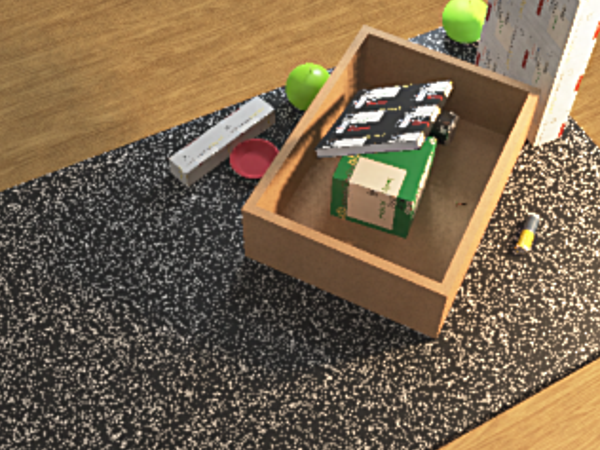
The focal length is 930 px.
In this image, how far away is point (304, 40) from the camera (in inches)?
111.76

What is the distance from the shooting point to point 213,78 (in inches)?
108.22

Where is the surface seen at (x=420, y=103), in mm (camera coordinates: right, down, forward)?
(174, -175, 1325)

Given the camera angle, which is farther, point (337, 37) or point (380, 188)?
point (337, 37)

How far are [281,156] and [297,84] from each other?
0.198 meters

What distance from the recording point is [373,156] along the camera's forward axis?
1.339 metres

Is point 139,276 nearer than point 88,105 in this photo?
Yes

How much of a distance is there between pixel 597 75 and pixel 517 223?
5.120 feet

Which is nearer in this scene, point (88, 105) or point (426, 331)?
point (426, 331)

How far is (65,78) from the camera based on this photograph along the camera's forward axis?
2744mm

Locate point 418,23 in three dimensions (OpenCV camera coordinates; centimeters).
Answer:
(37.5, -63.7, 288.5)

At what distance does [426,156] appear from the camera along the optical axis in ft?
4.396

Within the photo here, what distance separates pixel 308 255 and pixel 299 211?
5.57 inches

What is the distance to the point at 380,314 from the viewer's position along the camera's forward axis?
1.310 metres

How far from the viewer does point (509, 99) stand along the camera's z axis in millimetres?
1417

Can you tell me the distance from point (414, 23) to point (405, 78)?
4.792 feet

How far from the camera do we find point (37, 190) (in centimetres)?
142.7

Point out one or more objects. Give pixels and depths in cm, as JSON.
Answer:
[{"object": "book", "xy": [386, 120], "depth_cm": 129.8}, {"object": "bowl", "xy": [253, 158], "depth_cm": 145.7}, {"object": "box", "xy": [542, 18], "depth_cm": 131.5}]
